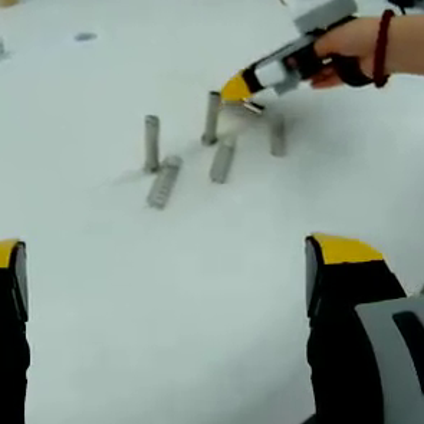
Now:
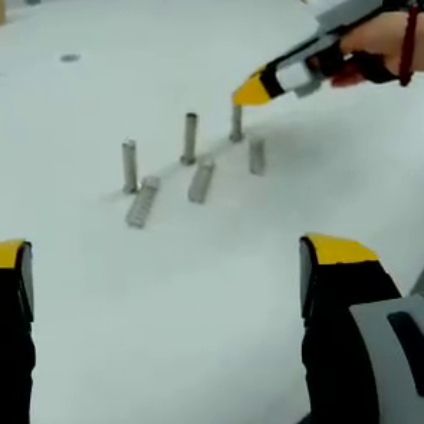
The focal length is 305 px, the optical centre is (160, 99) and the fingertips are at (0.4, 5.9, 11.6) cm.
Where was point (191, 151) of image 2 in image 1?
[213, 130]
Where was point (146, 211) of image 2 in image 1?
[167, 191]
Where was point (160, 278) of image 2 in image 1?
[180, 260]
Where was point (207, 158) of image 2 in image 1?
[228, 138]
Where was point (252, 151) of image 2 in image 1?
[273, 133]
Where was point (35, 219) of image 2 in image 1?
[46, 202]
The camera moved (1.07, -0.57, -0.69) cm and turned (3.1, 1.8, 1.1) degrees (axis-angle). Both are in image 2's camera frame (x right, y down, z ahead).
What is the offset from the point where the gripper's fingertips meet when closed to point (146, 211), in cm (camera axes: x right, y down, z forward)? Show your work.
In image 1: (167, 191)
Lens distortion: too large to triangulate
Depth ~ 25.8 cm
Right of the camera ~ -1.3 cm
Down from the camera ~ 10.0 cm
From the fingertips = (right, down, depth) - fingertips = (-1.3, 10.0, 25.8) - (0.4, 5.9, 11.6) = (-1.7, 4.1, 14.2) cm
Would the fingertips close on that exact spot? no
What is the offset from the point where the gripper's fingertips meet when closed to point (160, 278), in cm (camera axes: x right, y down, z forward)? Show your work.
In image 1: (180, 260)
Lens distortion: too large to triangulate
Depth ~ 20.3 cm
Right of the camera ~ 0.0 cm
Down from the camera ~ 13.5 cm
From the fingertips = (right, down, depth) - fingertips = (0.0, 13.5, 20.3) - (0.4, 5.9, 11.6) = (-0.4, 7.6, 8.7) cm
Would the fingertips close on that exact spot? no
